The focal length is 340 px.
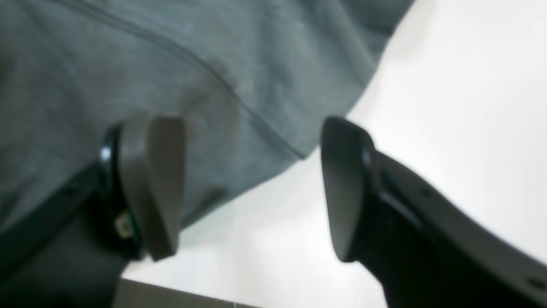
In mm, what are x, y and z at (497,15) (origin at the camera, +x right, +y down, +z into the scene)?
(125, -77, 203)

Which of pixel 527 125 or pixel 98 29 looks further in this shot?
pixel 527 125

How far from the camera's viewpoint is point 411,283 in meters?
0.077

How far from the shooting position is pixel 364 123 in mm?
191

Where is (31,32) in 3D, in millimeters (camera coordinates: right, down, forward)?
(-107, -54, 147)

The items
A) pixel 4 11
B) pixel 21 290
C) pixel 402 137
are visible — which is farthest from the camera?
pixel 402 137

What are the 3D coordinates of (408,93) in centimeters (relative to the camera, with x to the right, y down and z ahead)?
(7.3, -3.3, 19.5)

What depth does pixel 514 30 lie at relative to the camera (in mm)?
206

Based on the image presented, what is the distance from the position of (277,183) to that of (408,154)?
7.7cm

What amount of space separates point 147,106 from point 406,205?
0.123 metres

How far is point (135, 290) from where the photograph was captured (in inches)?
34.56

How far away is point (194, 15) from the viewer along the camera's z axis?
0.533ft

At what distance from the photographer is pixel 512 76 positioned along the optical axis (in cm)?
20.8

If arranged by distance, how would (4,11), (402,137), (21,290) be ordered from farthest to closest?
(402,137) → (4,11) → (21,290)

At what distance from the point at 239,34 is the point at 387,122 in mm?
92

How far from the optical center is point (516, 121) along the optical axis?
211 mm

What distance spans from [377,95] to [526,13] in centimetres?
10.1

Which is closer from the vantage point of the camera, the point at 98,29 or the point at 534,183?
the point at 98,29

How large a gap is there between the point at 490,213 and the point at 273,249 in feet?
0.439

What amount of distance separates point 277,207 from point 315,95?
0.060 m

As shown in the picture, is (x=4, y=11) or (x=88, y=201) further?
(x=4, y=11)

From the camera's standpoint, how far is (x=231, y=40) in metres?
0.166

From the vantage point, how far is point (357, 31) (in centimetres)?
18.2
